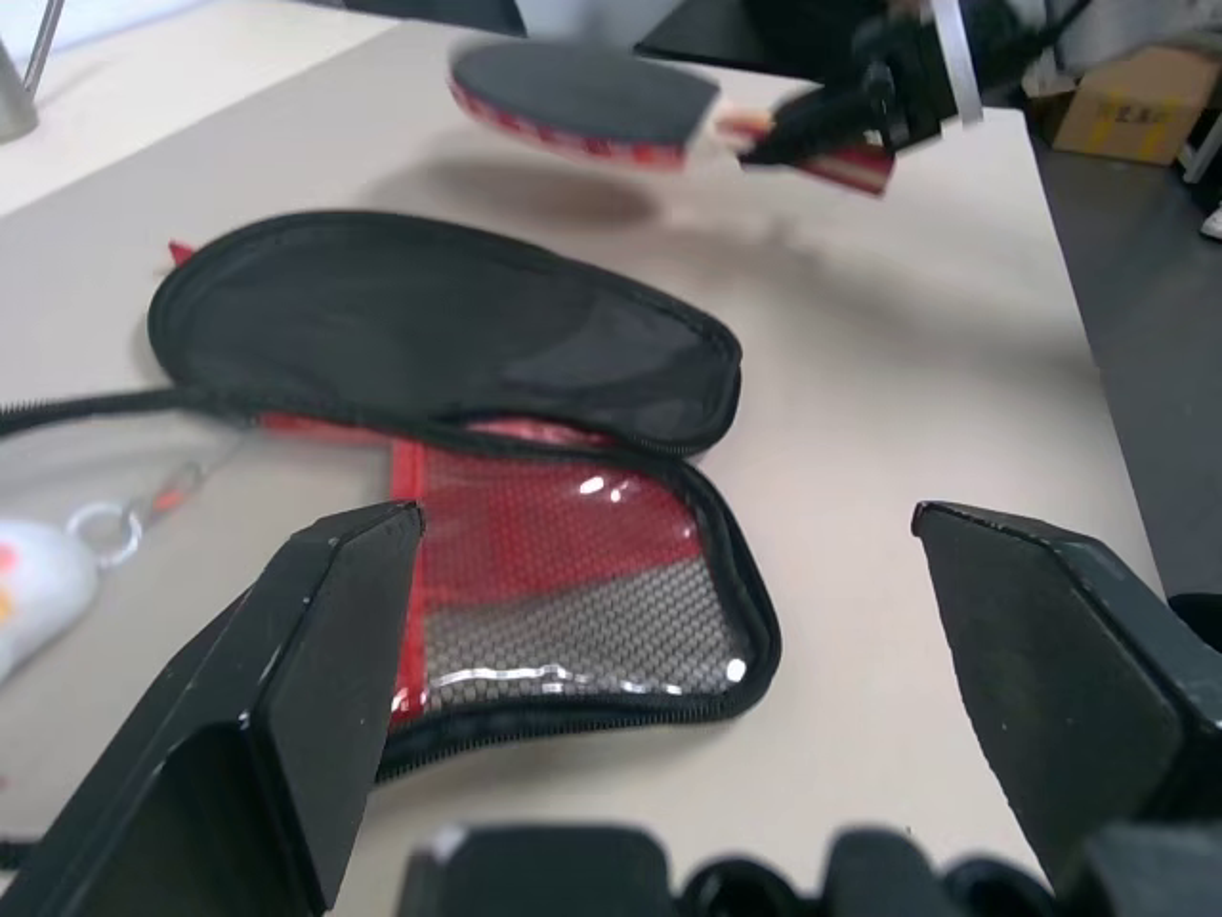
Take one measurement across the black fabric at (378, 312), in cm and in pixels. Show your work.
Real size ≈ 27.9 cm
Edges: (165, 281), (738, 365)
Size in the image = √((738 − 165)² + (365 − 281)²) = 579 px
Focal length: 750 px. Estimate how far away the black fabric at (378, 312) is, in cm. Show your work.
Distance = focal length × real size / size in the image = 750 × 27.9 / 579 = 36.1 cm
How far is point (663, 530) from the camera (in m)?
0.274
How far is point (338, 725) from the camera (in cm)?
7.2
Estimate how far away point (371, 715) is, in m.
0.082
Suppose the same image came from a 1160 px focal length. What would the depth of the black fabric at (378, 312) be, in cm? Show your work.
Distance = focal length × real size / size in the image = 1160 × 27.9 / 579 = 55.9 cm
